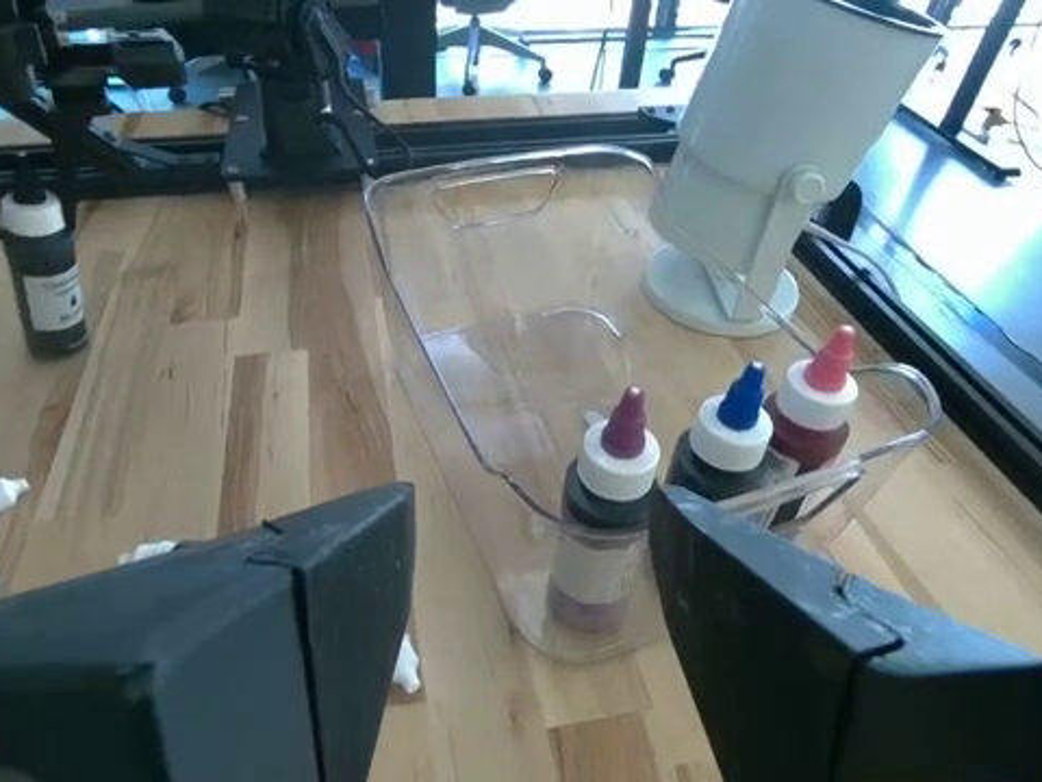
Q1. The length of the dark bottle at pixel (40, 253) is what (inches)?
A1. Somewhere around 4.5 inches.

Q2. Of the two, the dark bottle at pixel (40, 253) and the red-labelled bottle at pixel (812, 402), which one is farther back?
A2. I'd go with the dark bottle.

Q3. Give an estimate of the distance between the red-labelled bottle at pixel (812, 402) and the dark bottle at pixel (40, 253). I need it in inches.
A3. Roughly 15.8 inches.

